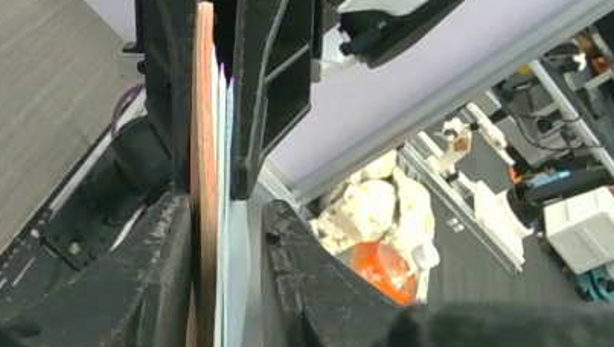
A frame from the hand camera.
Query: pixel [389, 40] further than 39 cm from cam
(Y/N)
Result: Y
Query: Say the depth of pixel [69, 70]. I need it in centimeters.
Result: 80.6
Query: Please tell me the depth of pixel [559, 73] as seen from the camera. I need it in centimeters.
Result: 101.3
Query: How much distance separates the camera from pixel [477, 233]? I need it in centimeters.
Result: 153.0
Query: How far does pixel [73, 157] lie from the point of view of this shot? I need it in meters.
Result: 0.740
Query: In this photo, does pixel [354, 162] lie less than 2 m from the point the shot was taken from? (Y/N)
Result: Y
